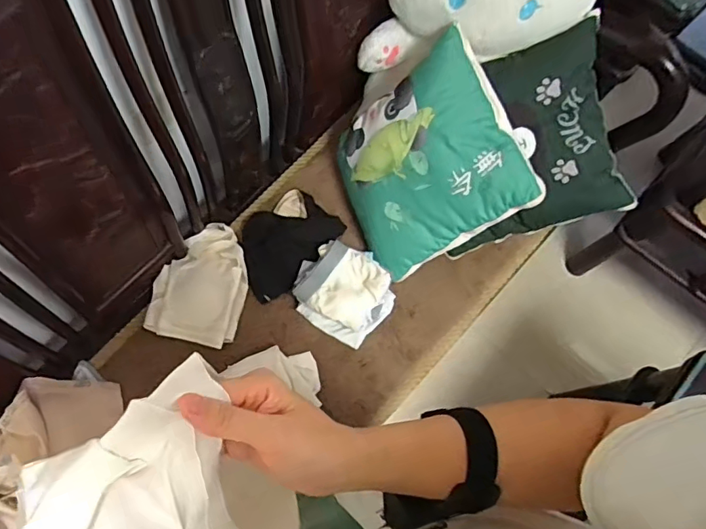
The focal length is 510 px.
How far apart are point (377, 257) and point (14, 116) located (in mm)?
690

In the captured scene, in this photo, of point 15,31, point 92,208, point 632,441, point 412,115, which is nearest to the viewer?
point 632,441

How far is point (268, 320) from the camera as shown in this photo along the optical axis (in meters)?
1.011

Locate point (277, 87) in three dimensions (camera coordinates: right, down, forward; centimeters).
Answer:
(-14.3, -30.9, 94.6)

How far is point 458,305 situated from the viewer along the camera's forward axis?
108.2 centimetres

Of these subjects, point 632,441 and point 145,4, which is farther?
point 145,4

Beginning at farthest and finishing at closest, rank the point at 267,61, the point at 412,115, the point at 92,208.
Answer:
the point at 412,115 → the point at 267,61 → the point at 92,208

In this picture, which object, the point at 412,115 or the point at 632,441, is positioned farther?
the point at 412,115

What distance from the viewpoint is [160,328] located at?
3.086 feet

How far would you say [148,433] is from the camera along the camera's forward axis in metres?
0.274

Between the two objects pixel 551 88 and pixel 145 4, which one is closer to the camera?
pixel 145 4

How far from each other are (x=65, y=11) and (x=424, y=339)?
79.9cm

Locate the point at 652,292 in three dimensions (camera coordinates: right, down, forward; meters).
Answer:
(0.814, 0.095, 1.601)

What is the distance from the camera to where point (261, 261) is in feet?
3.380

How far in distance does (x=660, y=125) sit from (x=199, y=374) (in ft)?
3.894

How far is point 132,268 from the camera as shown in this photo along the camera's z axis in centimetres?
88.9

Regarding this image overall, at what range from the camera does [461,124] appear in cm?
97.6

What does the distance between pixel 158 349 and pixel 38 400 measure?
23.5 cm

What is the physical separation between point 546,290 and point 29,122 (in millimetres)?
1515

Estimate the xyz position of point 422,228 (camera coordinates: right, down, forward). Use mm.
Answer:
(121, -60, 1006)

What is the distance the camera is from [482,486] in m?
0.355

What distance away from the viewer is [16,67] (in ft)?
1.766

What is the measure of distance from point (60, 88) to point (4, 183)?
141 millimetres
